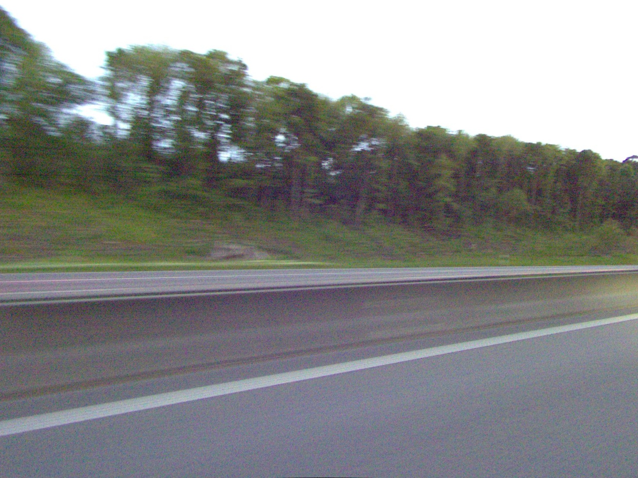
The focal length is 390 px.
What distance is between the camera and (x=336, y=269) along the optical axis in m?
24.2

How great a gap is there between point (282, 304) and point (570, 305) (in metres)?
6.90

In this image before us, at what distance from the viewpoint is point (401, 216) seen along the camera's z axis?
76464 mm

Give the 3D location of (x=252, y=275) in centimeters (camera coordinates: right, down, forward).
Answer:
(-322, 170, 1896)

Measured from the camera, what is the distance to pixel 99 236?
40.4 metres

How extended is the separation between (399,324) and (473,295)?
1.89 metres

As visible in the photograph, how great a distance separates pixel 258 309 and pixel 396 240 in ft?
204

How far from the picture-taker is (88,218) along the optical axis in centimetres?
4283

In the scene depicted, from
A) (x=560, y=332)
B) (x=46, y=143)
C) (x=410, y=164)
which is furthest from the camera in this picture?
(x=410, y=164)

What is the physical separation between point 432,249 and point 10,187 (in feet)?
201

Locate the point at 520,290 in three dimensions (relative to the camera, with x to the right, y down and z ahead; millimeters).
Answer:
(4028, 984, 7745)

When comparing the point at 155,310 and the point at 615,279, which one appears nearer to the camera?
the point at 155,310

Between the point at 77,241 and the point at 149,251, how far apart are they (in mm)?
6337

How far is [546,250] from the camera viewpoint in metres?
63.9

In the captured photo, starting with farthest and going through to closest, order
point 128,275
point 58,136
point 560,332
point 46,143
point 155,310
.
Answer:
point 58,136
point 46,143
point 128,275
point 560,332
point 155,310

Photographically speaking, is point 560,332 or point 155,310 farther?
point 560,332

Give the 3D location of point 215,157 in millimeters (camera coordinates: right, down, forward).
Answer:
(-16370, -12420, 62439)

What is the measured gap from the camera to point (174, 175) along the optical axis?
6398cm

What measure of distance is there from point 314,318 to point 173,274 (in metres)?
15.2

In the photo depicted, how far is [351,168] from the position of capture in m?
68.3

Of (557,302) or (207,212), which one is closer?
(557,302)

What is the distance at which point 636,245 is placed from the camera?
225 feet

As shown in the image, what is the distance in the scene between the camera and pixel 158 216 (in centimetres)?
5007
